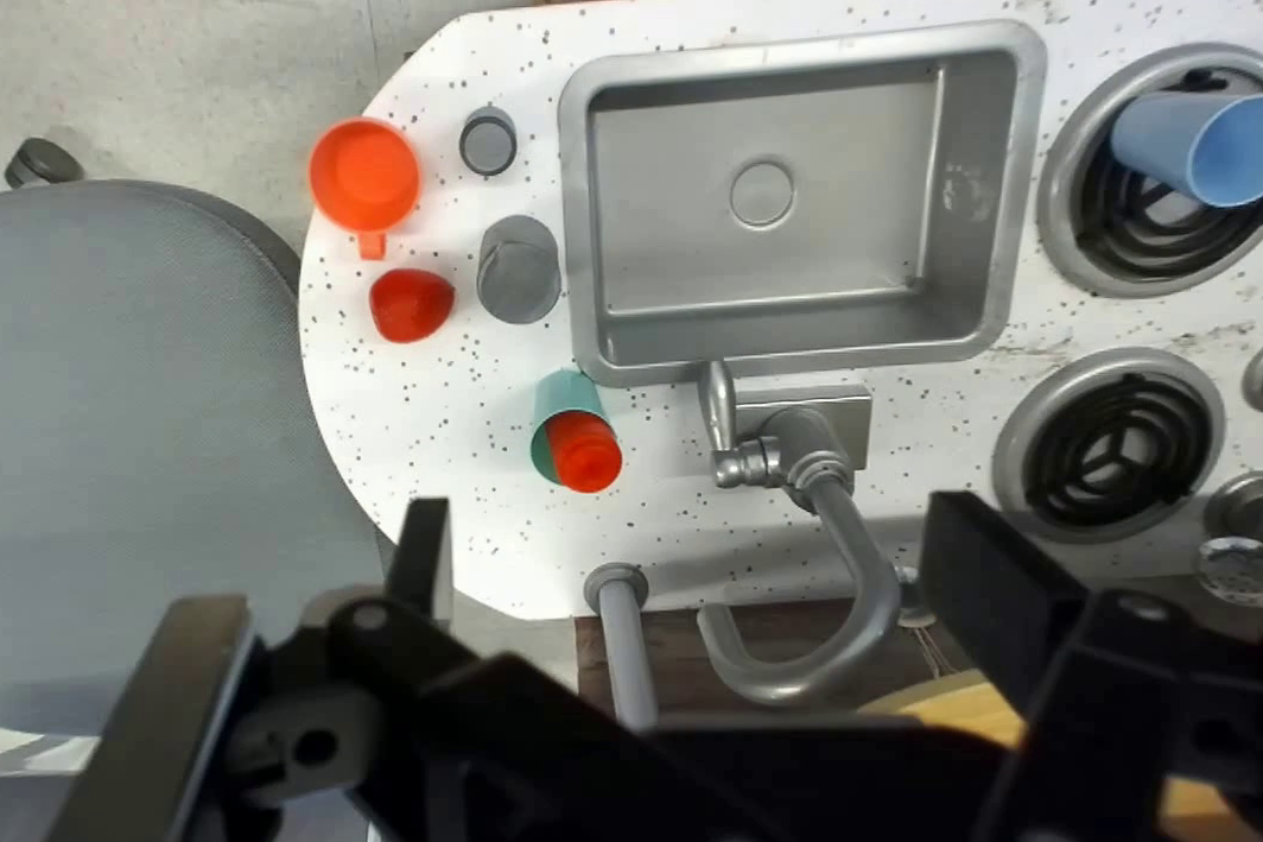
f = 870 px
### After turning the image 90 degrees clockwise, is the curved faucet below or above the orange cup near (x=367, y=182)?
Below

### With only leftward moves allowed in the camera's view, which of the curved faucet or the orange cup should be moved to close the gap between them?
The curved faucet

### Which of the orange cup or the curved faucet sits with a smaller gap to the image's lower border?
The curved faucet

